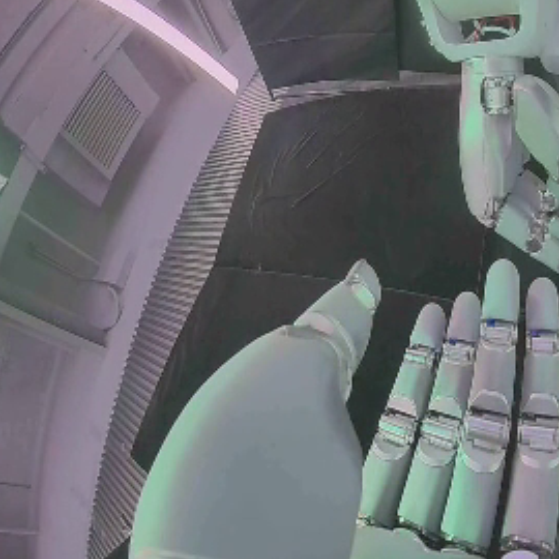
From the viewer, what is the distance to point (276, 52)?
1.26 meters

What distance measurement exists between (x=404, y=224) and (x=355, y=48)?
75.9 centimetres

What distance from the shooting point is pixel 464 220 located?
0.69 metres

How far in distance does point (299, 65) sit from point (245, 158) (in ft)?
1.48

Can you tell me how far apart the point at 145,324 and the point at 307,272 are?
0.90 m

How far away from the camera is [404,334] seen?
0.66 metres

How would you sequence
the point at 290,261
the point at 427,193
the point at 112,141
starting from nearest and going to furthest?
the point at 427,193
the point at 290,261
the point at 112,141

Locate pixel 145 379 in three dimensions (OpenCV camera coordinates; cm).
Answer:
(-62.3, 33.3, 119.4)

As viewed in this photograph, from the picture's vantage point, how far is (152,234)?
162.7 centimetres

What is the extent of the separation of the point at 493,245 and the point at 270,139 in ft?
3.48

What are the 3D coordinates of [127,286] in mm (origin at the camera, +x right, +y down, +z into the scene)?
(-879, -3, 1540)

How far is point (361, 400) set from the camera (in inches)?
25.94

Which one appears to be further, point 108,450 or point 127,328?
point 127,328

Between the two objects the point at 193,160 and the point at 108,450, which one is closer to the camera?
the point at 108,450

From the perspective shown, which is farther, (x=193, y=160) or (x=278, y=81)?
(x=193, y=160)

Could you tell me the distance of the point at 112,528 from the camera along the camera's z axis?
96.6 cm

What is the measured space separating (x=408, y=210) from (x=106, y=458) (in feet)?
5.15

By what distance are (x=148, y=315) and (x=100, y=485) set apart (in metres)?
0.73

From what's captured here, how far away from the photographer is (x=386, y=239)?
0.81 metres

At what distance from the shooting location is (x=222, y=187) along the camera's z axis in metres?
1.43

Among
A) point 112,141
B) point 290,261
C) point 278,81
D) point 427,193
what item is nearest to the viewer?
point 427,193

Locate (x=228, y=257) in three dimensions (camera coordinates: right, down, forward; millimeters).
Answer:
(-207, -74, 1166)

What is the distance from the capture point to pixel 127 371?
1304 mm
